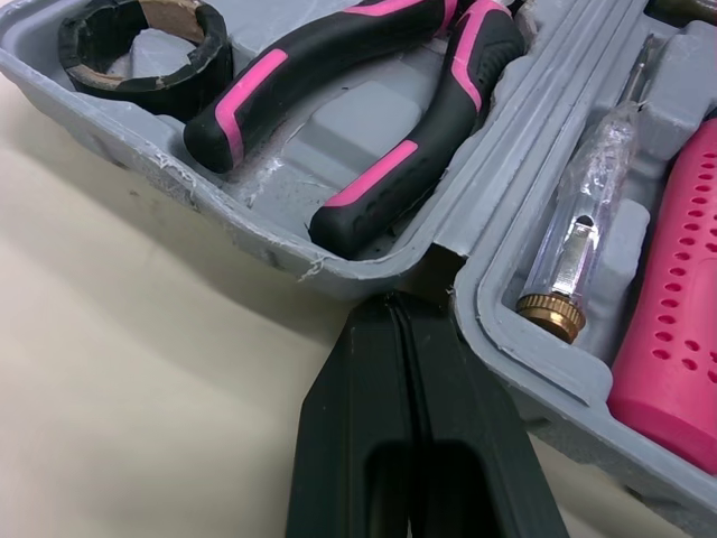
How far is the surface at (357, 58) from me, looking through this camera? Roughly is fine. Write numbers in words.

five inches

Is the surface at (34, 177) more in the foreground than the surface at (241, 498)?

no

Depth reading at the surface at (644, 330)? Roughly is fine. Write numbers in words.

four inches

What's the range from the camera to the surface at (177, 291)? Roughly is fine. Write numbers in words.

four inches

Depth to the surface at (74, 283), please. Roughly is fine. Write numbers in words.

four inches

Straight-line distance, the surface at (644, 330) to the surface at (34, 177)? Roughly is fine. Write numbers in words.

six inches

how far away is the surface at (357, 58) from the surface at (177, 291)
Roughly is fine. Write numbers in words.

three inches

